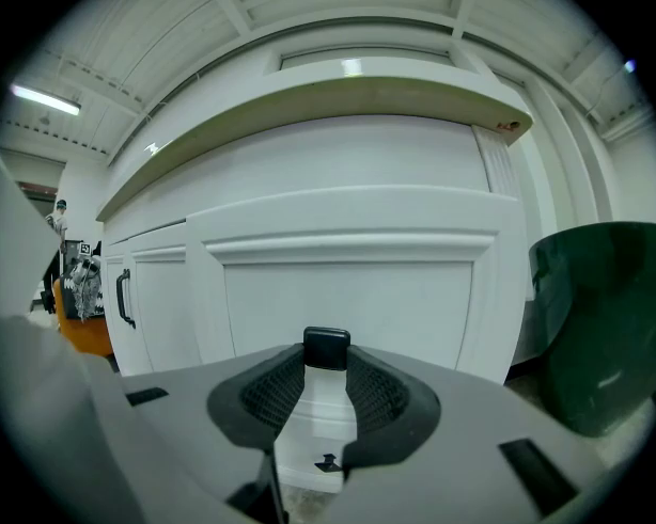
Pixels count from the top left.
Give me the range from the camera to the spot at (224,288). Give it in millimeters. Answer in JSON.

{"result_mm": 128}

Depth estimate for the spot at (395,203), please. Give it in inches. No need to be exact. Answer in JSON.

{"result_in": 4}

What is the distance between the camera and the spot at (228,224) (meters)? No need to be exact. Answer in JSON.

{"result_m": 0.12}

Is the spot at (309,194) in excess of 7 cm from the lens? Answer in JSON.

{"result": true}

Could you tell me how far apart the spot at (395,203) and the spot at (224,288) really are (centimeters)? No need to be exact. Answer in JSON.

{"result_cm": 15}

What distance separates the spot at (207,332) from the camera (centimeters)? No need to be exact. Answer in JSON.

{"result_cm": 13}

